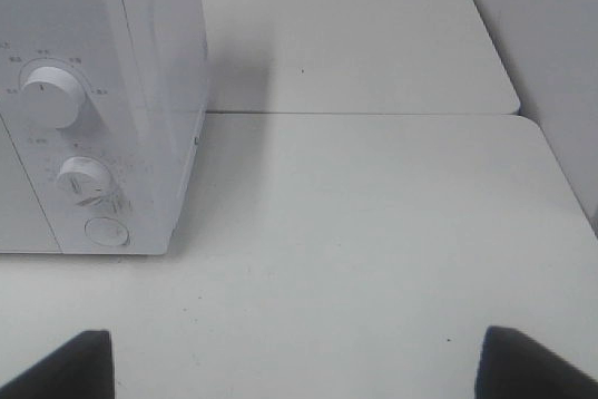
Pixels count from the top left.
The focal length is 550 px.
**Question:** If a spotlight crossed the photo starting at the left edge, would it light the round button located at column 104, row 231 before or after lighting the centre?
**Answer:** before

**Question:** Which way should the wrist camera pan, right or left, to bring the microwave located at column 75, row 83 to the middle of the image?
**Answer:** left

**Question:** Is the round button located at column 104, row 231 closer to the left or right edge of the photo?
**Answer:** left

